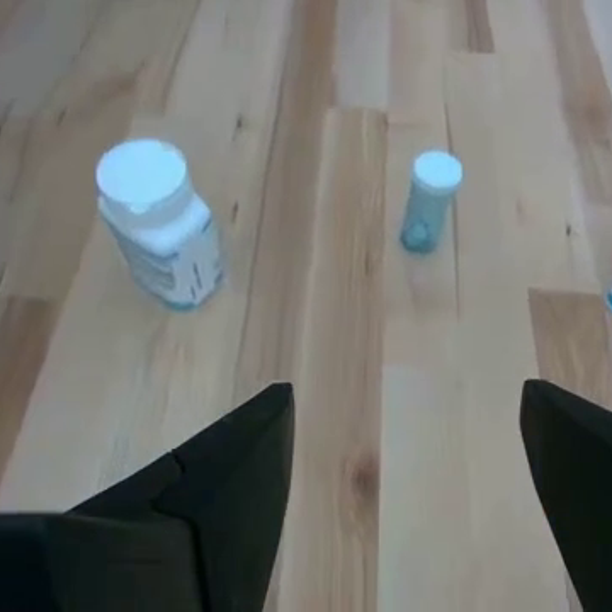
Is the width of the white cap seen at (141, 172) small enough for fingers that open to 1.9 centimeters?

No

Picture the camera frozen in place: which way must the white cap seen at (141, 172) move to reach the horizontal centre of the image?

Right

